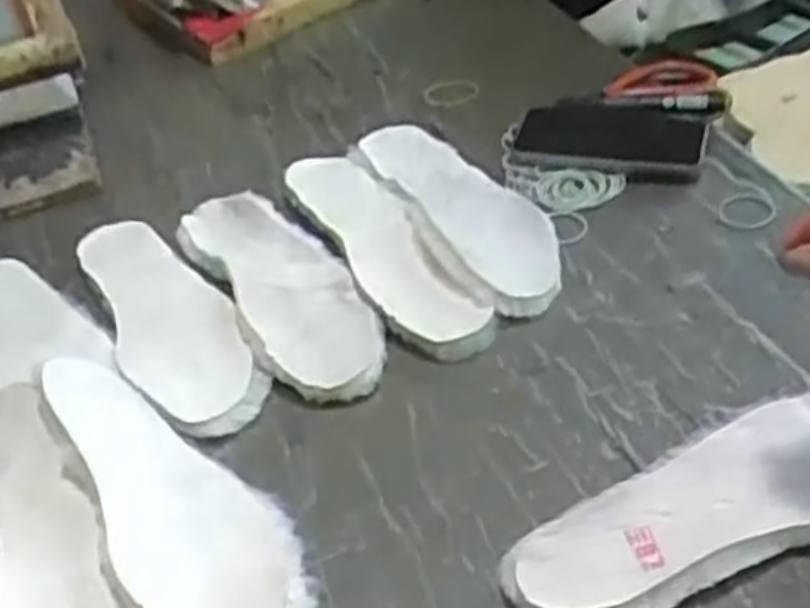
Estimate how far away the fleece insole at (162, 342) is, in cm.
74.6
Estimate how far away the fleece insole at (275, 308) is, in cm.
75.2
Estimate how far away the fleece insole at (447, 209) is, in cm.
79.9
